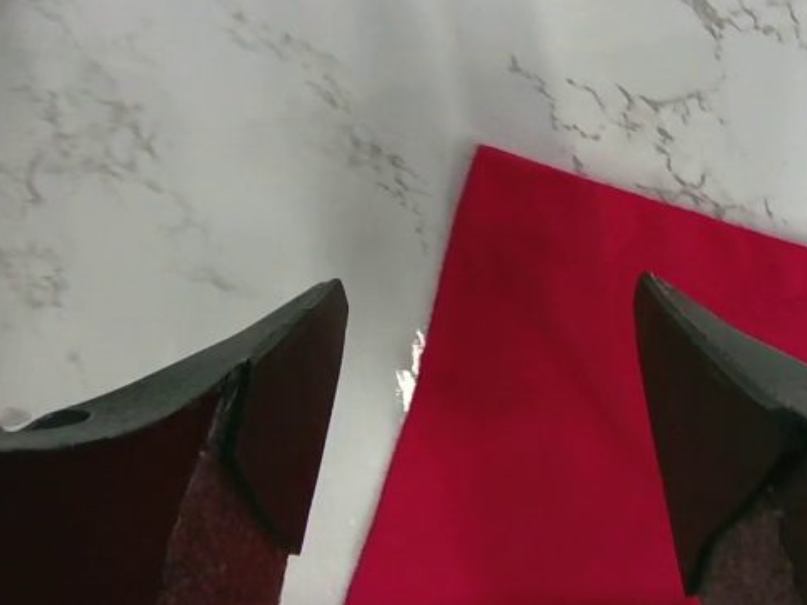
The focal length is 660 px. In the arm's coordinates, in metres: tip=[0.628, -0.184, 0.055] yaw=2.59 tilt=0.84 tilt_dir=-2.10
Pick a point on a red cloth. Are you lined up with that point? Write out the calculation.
Red cloth: at (524, 494)
Where the gripper would land, going straight down: (492, 277)
Error right in the image: about 0.009 m
Error up in the image: about -0.062 m
Image right, in the arm's axes = (cos(yaw), sin(yaw)) = (cos(2.59), sin(2.59)) = (-0.852, 0.524)
Image up, in the arm's axes = (-sin(yaw), cos(yaw)) = (-0.524, -0.852)
Move = error right * image right + error up * image up = 0.009 * (-0.852, 0.524) + (-0.062) * (-0.524, -0.852) = (0.025, 0.058) m
New position = tip + move = (0.628, -0.184) + (0.025, 0.058) = (0.653, -0.126) m
Distance to move = sqrt(0.025^2 + 0.058^2) = 0.063 m
Lined up (within 0.02 m)? 0.063 >= 0.02, so no
